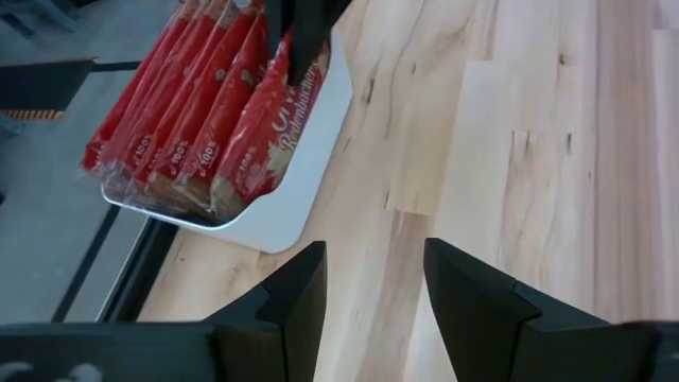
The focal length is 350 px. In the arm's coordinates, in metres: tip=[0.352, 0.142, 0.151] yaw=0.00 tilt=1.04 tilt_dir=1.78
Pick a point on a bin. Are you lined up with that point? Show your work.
Bin: pixel (281, 207)
Where the gripper would land, going straight down: (431, 348)
Error right in the image ≈ -0.082 m
Error up in the image ≈ 0.087 m
Image right, in the arm's axes = (cos(yaw), sin(yaw)) = (cos(0.00), sin(0.00)) = (1.000, 0.000)
Image up, in the arm's axes = (-sin(yaw), cos(yaw)) = (0.000, 1.000)
Move = error right × image right + error up × image up = -0.082 × (1.000, 0.000) + 0.087 × (0.000, 1.000) = (-0.082, 0.087) m
Goal = tip + move = (0.352, 0.142) + (-0.082, 0.087) = (0.270, 0.229) m
Distance to move = √((-0.082)² + 0.087²) = 0.120 m
Lined up (within 0.02 m)? 0.120 ≥ 0.02, so no
